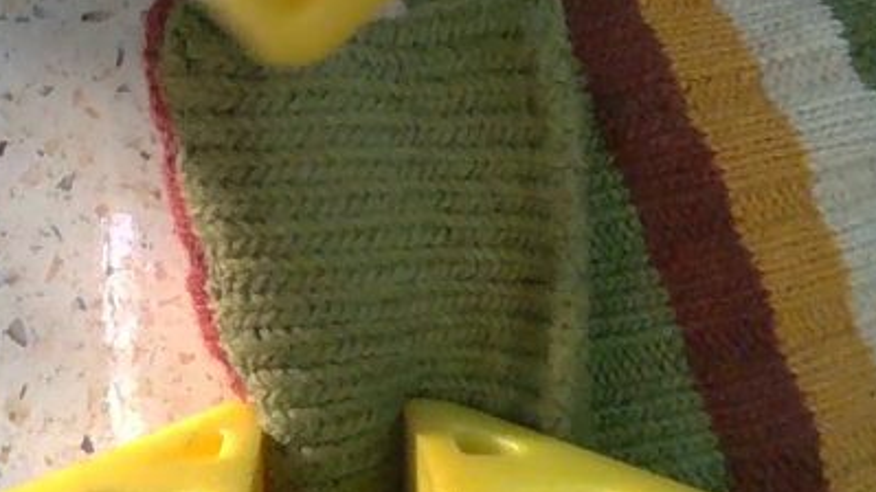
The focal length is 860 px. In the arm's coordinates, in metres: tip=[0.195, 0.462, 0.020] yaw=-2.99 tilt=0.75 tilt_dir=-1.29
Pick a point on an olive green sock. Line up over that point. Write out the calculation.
Olive green sock: pixel (394, 185)
Spot straight below the gripper: (341, 446)
Offset right in the picture ≈ 0.007 m
Offset up in the picture ≈ 0.026 m
Picture right, in the arm's axes = (cos(yaw), sin(yaw)) = (cos(-2.99), sin(-2.99)) = (-0.989, -0.151)
Picture up, in the arm's axes = (-sin(yaw), cos(yaw)) = (0.151, -0.989)
Move = offset right × picture right + offset up × picture up = 0.007 × (-0.989, -0.151) + 0.026 × (0.151, -0.989) = (-0.003, -0.027) m
Goal = tip + move = (0.195, 0.462) + (-0.003, -0.027) = (0.192, 0.435) m
Distance to move = √((-0.003)² + (-0.027)²) = 0.027 m
Lined up before the move (within 0.02 m)? 0.027 ≥ 0.02, so no
